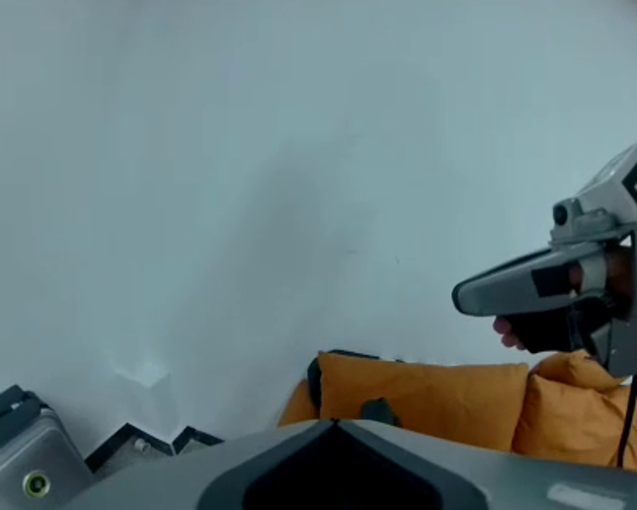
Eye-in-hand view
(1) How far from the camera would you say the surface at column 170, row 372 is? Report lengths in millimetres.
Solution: 848 millimetres
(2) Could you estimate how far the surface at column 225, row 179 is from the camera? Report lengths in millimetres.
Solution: 704 millimetres
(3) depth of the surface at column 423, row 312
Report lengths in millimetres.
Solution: 615 millimetres
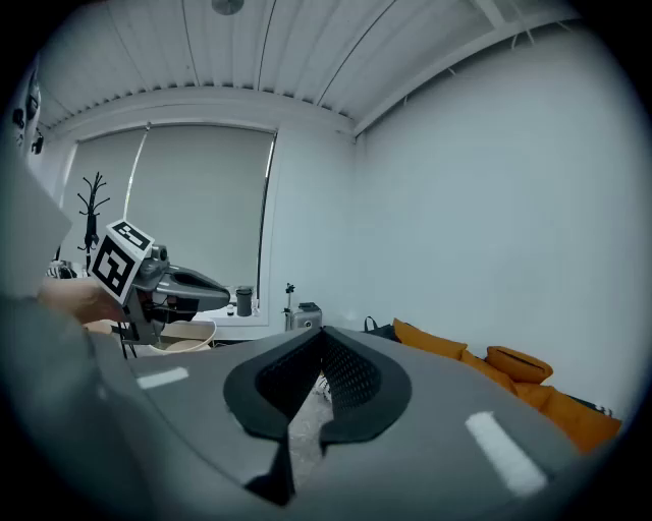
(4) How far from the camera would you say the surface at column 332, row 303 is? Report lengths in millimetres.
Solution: 1960 millimetres
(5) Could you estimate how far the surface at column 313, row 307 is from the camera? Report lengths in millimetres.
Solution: 1662 millimetres
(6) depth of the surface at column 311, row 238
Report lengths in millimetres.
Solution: 1787 millimetres
